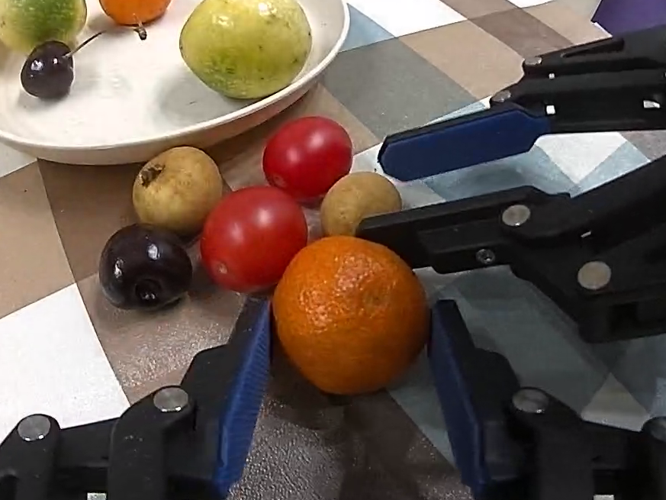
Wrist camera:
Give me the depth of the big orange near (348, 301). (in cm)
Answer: 9.9
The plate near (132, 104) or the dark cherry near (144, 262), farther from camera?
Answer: plate
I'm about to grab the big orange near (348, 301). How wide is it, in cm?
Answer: 3.6
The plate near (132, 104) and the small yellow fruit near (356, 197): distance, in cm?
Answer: 11.6
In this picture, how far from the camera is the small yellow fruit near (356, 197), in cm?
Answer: 14.0
